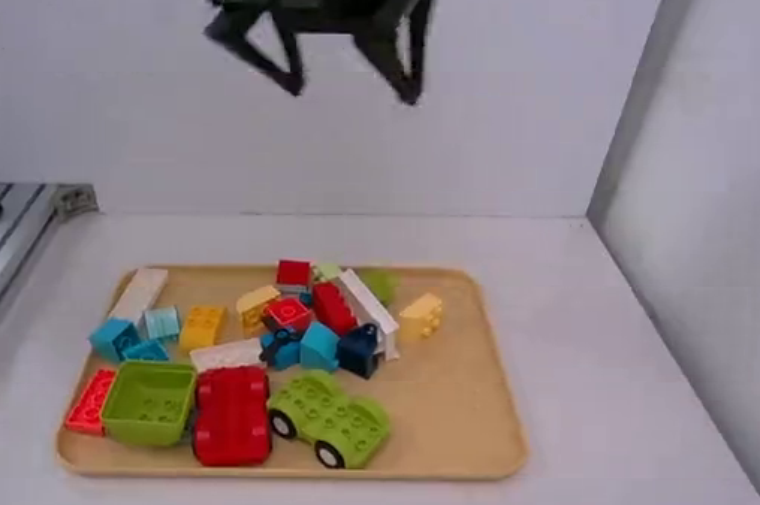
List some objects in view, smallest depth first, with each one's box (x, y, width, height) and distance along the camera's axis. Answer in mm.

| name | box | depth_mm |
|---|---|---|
| red toy block | [193, 366, 78, 100] | 461 |
| green toy car base | [268, 371, 122, 98] | 463 |
| green toy block | [102, 360, 94, 87] | 479 |
| red toy block | [64, 369, 51, 67] | 479 |
| blue toy block | [337, 324, 43, 55] | 515 |
| wooden tray | [57, 264, 471, 216] | 517 |
| blue toy block | [299, 321, 41, 51] | 526 |
| blue toy block | [88, 318, 53, 45] | 527 |
| blue toy block | [121, 339, 48, 23] | 529 |
| blue toy block | [260, 329, 41, 42] | 534 |
| white toy block | [190, 338, 75, 36] | 535 |
| white toy block | [334, 269, 65, 91] | 544 |
| yellow toy block | [178, 306, 48, 47] | 555 |
| red toy block | [313, 282, 45, 56] | 556 |
| yellow toy block | [399, 293, 44, 49] | 557 |
| yellow toy block | [236, 285, 45, 53] | 560 |
| blue toy block | [144, 306, 37, 35] | 561 |
| red toy block | [263, 297, 50, 35] | 562 |
| green toy block | [358, 269, 38, 39] | 601 |
| red toy block | [275, 260, 36, 30] | 607 |

